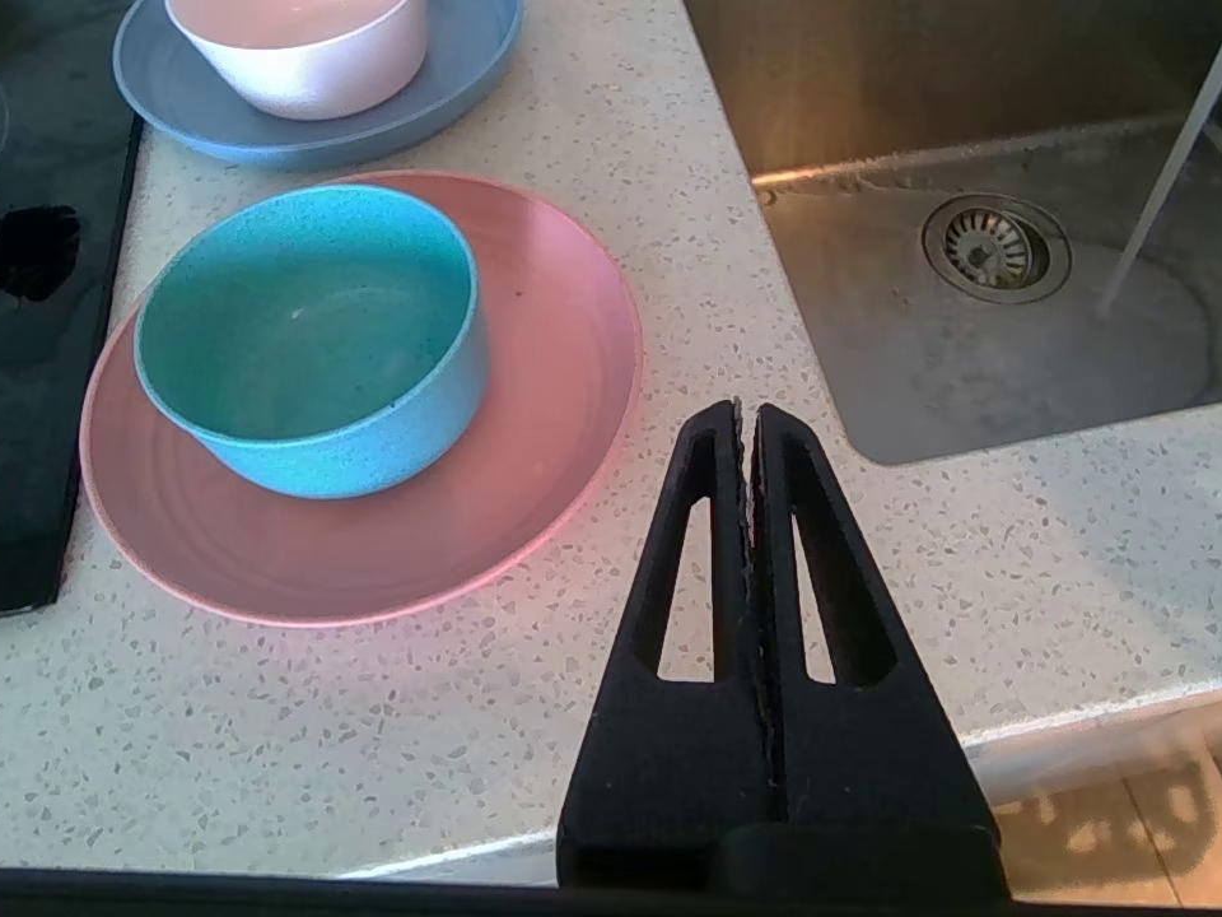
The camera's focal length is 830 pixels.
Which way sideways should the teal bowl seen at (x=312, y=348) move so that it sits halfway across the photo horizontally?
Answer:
right
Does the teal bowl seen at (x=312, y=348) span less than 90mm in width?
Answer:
no
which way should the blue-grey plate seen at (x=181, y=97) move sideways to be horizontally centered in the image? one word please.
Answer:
right
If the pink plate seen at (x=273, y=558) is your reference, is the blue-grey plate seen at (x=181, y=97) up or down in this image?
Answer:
up
